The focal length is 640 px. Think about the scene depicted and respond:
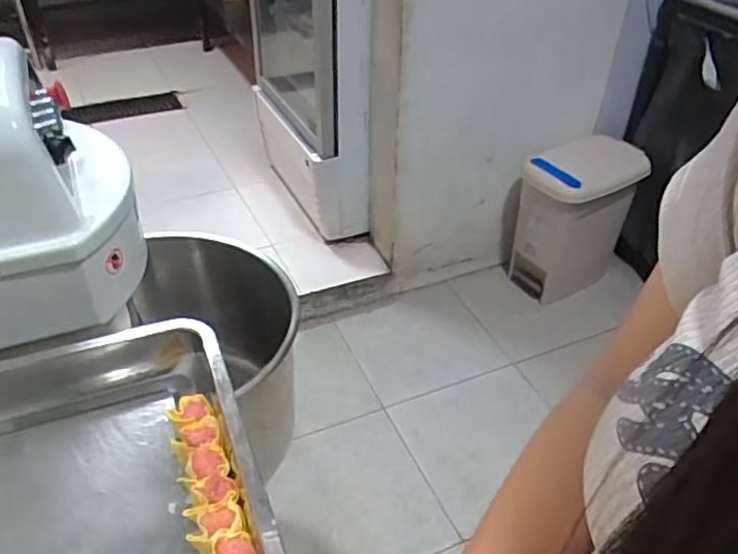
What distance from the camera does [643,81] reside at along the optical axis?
1.725 meters

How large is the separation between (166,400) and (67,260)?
0.216m

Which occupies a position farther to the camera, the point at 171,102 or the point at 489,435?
the point at 171,102

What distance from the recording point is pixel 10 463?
0.589 m

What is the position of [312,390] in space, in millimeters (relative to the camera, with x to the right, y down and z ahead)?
(-143, 288, 1638)

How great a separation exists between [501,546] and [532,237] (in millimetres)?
1538

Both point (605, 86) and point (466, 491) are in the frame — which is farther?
point (605, 86)

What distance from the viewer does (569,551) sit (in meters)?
0.376

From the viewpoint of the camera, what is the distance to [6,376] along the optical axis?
0.608 m

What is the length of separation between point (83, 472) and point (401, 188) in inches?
50.10

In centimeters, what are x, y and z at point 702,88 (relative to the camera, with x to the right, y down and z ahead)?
(83.2, -47.1, 160.8)

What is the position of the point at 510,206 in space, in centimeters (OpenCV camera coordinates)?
(41.9, -21.0, 191.4)

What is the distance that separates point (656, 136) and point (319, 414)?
1136mm

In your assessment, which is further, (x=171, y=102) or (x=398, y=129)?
(x=171, y=102)

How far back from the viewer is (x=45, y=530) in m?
0.549

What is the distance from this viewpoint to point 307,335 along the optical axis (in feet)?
5.861

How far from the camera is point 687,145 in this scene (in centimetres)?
169.0

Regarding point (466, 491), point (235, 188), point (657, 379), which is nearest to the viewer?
point (657, 379)

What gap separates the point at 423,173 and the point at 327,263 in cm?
45.5

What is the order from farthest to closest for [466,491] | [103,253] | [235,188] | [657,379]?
[235,188], [466,491], [103,253], [657,379]

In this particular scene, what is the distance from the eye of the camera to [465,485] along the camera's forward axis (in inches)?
57.87

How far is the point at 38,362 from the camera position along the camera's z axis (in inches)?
24.21

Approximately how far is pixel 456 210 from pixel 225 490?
1.438m
